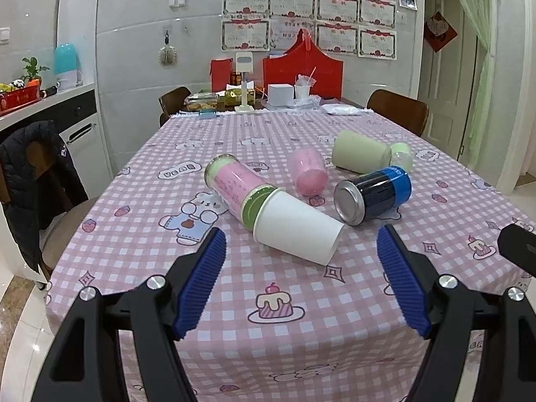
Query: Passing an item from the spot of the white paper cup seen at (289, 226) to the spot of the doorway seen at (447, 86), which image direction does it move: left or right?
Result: right
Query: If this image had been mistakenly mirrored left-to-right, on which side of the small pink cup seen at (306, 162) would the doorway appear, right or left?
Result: left
